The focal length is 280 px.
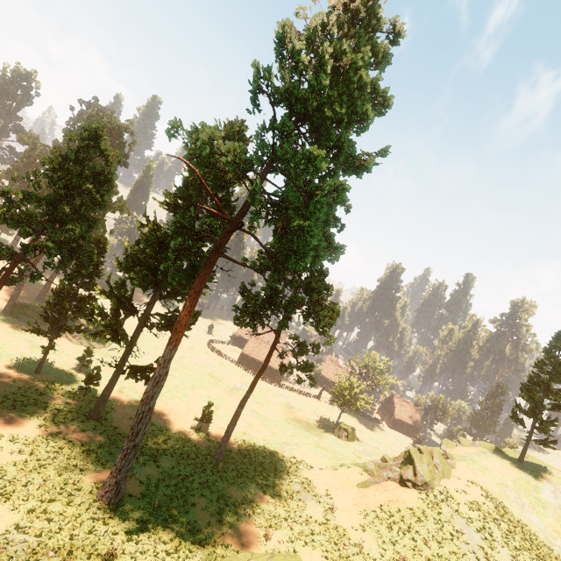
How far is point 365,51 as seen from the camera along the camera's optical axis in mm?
18141

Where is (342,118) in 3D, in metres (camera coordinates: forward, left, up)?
(17.72, -3.90, 10.22)

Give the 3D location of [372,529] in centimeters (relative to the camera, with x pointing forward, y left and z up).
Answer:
(2233, -729, -1985)

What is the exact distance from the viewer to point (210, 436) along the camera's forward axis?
3297 cm

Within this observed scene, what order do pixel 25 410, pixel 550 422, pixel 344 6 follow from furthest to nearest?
pixel 550 422 → pixel 25 410 → pixel 344 6

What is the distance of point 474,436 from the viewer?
7394 cm

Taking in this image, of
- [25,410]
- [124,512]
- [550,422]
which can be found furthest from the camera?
[550,422]

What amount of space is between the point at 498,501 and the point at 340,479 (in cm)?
1462

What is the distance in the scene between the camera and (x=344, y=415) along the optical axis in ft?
215

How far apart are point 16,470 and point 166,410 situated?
1820 cm

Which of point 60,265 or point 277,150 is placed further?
point 60,265

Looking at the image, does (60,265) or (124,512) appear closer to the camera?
(124,512)

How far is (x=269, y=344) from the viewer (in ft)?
254

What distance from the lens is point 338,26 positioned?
21.0 m

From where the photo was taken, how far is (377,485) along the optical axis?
27453 mm

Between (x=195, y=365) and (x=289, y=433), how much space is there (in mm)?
23171

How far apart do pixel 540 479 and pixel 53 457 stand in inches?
1847

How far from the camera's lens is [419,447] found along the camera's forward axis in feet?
96.7

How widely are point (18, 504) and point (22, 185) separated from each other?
69.8 m

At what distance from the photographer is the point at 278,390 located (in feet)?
205

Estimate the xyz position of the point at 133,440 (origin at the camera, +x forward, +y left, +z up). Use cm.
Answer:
(1838, 962, -1048)

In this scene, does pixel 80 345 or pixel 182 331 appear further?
pixel 80 345

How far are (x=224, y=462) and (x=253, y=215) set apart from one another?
25.3 meters
